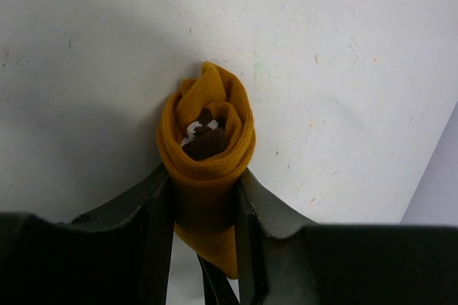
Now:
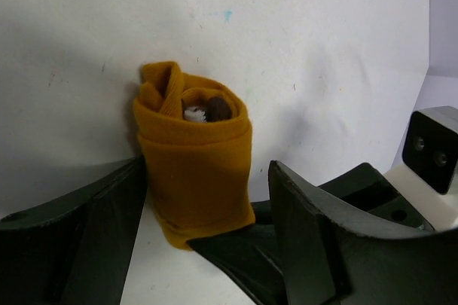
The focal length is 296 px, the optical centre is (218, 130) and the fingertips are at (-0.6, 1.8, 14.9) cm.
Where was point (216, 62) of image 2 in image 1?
[215, 32]
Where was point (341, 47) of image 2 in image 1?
[377, 9]
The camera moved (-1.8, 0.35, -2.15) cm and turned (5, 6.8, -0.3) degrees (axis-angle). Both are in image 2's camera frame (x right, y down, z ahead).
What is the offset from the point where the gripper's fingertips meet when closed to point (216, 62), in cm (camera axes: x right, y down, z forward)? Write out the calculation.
Match in image 1: (215, 32)
Lens distortion: small
Corrected for the turn = (215, 32) rotated by (-5, -6.8, 0.3) degrees = (181, 59)
Parallax in x = 181 - 216 = -35 px
Pixels from centre = 181 - 218 = -37 px
Depth = (focal length * move right - pixels from centre * move ahead) / parallax = (296 * (-1.8) - (-37) * (-2.15)) / (-35) = (-532.8 - 79.55) / (-35) = -612.35 / (-35) = 17.5 cm
Right of the camera = (x - centre x) * depth / focal length = (216 - 218) * 17.5 / 296 = -0.1 cm
Down from the camera = (y - centre y) * depth / focal length = (62 - 130) * 17.5 / 296 = -4.0 cm
From the fingertips = (right, down, depth) - fingertips = (-0.1, -4.0, 17.5) - (-0.6, 1.8, 14.9) = (0.5, -5.8, 2.6) cm
Between the fingers? no
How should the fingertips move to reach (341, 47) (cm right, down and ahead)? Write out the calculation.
Match in image 1: (377, 9)
Lens distortion: small
Corrected for the turn = (377, 9) rotated by (-5, -6.8, 0.3) degrees = (331, 44)
Parallax in x = 331 - 341 = -10 px
Pixels from centre = 331 - 218 = 113 px
Depth = (focal length * move right - pixels from centre * move ahead) / parallax = (296 * (-1.8) - 113 * (-2.15)) / (-10) = (-532.8 - (-242.95)) / (-10) = -289.85 / (-10) = 29.0 cm
Right of the camera ≈ 12.2 cm
Down from the camera ≈ -8.2 cm
From the fingertips = (right, down, depth) - fingertips = (12.2, -8.2, 29.0) - (-0.6, 1.8, 14.9) = (12.8, -10.0, 14.1) cm
Between the fingers? no
